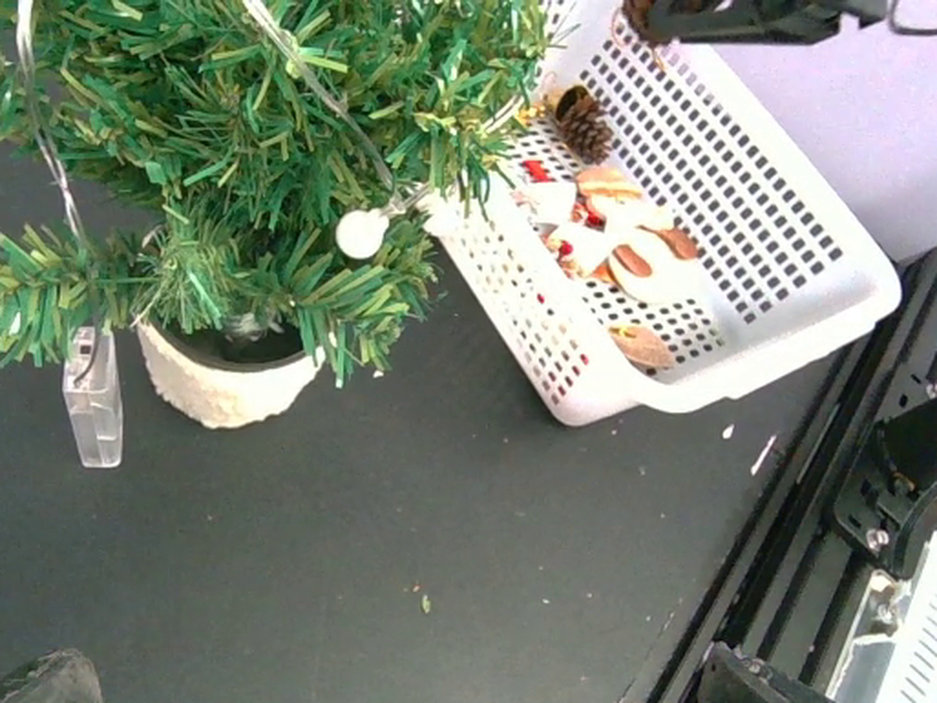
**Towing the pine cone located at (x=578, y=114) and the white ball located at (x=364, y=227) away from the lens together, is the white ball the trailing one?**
yes

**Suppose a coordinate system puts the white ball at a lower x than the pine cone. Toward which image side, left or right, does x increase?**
right

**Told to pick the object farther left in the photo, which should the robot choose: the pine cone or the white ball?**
the white ball

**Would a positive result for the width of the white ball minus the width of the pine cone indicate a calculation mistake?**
yes

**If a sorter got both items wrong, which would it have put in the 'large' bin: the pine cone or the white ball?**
the white ball

